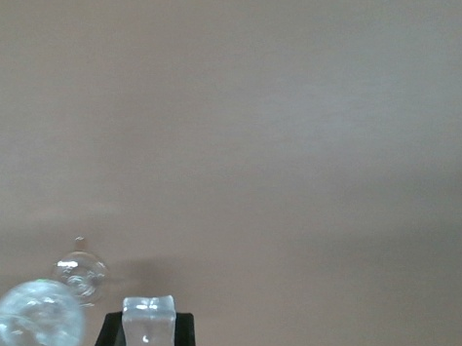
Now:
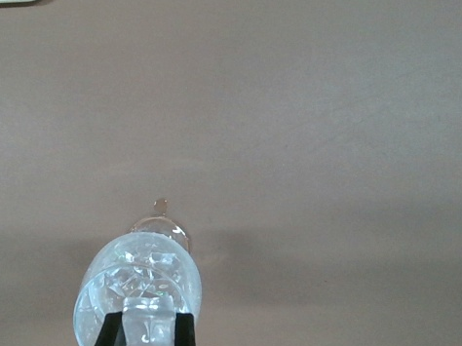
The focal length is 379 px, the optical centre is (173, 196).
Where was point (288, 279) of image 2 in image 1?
[192, 298]
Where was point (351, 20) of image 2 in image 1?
[229, 79]
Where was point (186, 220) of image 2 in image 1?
[104, 254]
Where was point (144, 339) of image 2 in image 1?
moved
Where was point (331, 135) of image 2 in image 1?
[220, 177]
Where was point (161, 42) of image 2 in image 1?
[71, 107]
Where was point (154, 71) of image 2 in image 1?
[67, 132]
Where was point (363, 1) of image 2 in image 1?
[237, 63]
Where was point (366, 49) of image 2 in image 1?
[244, 102]
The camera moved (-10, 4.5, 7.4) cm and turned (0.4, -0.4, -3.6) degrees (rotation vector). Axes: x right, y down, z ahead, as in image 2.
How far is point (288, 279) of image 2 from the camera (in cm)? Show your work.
Match in image 1: (192, 298)
Lens distortion: small
Without the rotation = (192, 298) rotated by (-0.4, 0.4, 3.6) degrees = (188, 302)
Shift in x = 188 - 288 = -100 px
Pixels from centre = 188 - 173 = 15 px
Depth = (focal length * move right - pixels from centre * move ahead) / shift = (379 * (-10) - 15 * 7.4) / (-100) = (-3790 - 111) / (-100) = -3901 / (-100) = 39.0 cm
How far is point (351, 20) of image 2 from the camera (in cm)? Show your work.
Match in image 1: (229, 79)
Lens distortion: small
Without the rotation = (229, 79) rotated by (-0.4, 0.4, 3.6) degrees = (239, 86)
Shift in x = 239 - 351 = -112 px
Pixels from centre = 239 - 173 = 66 px
Depth = (focal length * move right - pixels from centre * move ahead) / shift = (379 * (-10) - 66 * 7.4) / (-112) = (-3790 - 488.4) / (-112) = -4278.4 / (-112) = 38.2 cm
